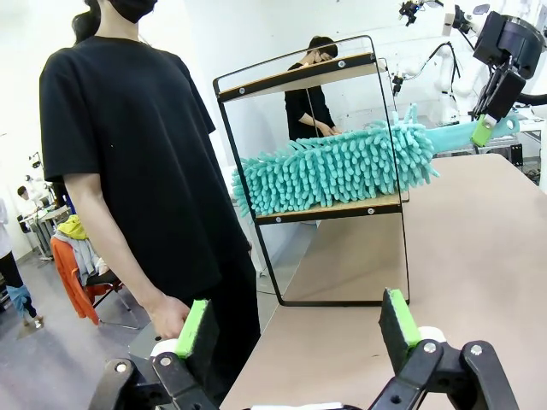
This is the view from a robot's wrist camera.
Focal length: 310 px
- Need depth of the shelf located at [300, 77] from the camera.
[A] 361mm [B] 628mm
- [A] 361mm
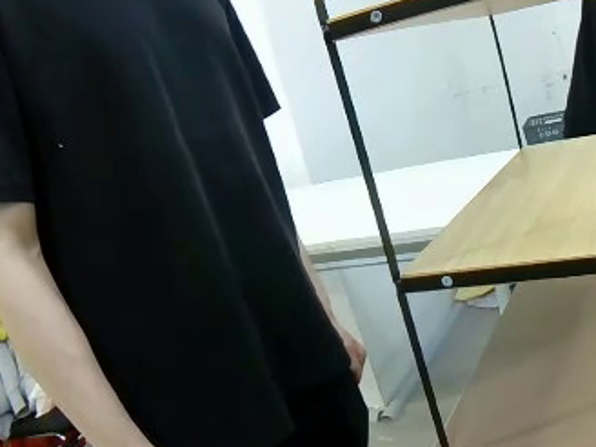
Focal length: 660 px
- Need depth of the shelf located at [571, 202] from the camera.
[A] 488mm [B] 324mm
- [A] 488mm
